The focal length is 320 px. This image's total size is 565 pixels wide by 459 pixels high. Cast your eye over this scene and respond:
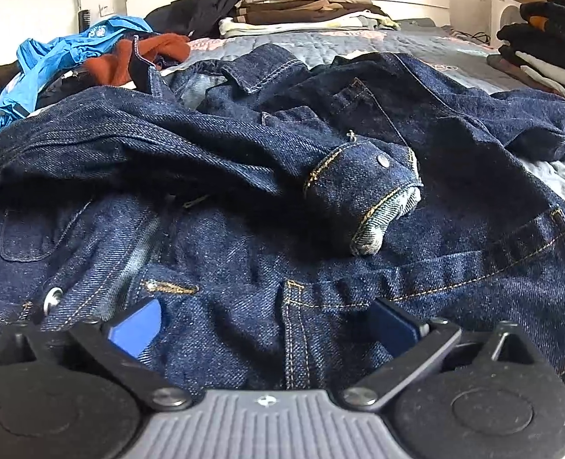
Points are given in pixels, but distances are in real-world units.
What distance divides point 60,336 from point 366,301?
0.127m

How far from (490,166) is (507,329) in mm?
157

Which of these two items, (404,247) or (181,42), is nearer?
(404,247)

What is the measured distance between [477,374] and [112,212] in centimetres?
19.3

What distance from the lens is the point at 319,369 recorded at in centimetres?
12.7

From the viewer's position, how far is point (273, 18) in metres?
1.013

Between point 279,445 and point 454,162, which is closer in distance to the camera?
point 279,445

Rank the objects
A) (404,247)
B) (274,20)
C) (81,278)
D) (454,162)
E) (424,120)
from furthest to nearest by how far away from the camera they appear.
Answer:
(274,20) > (424,120) > (454,162) > (404,247) > (81,278)

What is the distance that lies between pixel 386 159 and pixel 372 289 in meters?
0.075

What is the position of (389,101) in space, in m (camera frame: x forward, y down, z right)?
(0.277, -0.119, 0.101)

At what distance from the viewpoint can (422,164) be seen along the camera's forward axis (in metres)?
0.228

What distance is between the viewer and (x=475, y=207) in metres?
0.184

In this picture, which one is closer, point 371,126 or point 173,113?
point 173,113

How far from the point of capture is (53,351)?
0.067 metres

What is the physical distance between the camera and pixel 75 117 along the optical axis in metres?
0.167

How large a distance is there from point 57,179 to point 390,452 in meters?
0.214

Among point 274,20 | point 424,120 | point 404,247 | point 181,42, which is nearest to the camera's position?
point 404,247

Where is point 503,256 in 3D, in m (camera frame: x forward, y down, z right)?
(0.147, 0.015, 0.120)

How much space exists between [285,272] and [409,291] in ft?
0.207

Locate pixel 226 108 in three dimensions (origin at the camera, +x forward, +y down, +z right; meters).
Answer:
(0.291, -0.114, -0.052)

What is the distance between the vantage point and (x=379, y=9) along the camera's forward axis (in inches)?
46.09

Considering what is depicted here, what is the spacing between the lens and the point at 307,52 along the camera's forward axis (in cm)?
67.0

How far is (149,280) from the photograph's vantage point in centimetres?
15.5
